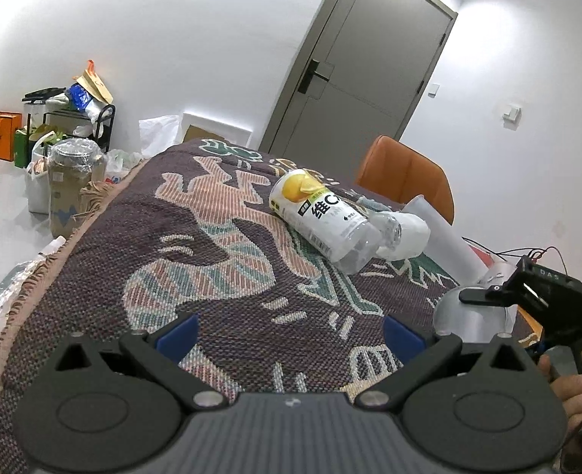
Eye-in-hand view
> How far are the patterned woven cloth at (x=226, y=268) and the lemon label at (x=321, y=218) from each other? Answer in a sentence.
The actual distance between the patterned woven cloth at (x=226, y=268) and the lemon label at (x=321, y=218) is close to 11.2 centimeters.
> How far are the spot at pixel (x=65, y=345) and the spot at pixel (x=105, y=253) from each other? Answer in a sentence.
The actual distance between the spot at pixel (x=65, y=345) and the spot at pixel (x=105, y=253) is close to 14.1 centimeters.
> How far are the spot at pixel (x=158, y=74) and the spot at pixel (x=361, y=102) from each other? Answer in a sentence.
The actual distance between the spot at pixel (x=158, y=74) and the spot at pixel (x=361, y=102) is close to 128.9 centimeters.
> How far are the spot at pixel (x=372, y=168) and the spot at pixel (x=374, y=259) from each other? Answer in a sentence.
The actual distance between the spot at pixel (x=372, y=168) and the spot at pixel (x=374, y=259) is close to 56.4 centimeters.
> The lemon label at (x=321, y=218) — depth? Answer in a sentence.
Seen from the camera, the lemon label at (x=321, y=218) lies at a depth of 29.0 centimeters.
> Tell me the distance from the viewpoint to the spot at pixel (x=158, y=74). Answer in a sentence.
The distance between the camera and the spot at pixel (x=158, y=74) comes out to 136.0 centimeters.
